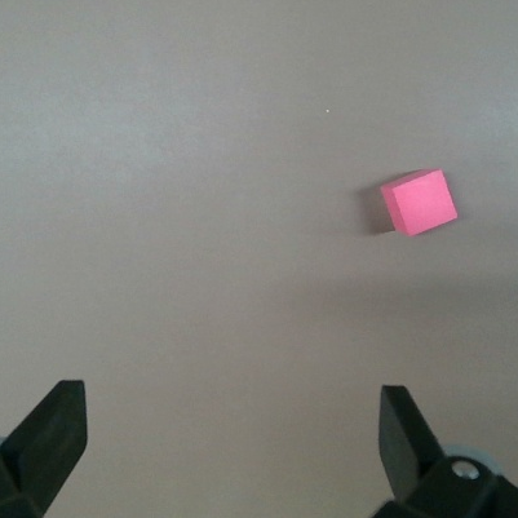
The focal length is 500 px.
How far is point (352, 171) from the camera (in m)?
0.623
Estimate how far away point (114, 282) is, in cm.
64.1
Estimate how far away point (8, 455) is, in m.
0.113
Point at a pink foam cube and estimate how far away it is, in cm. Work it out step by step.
Location: (420, 202)
Edges: (389, 212), (448, 191)
Size in pixels = √((448 - 389)² + (212 - 191)²) = 63 px
True size ≈ 7.0 cm
Distance from the camera = focal length · true size / size in pixels = 500 · 7.0 / 63 = 55.6 cm
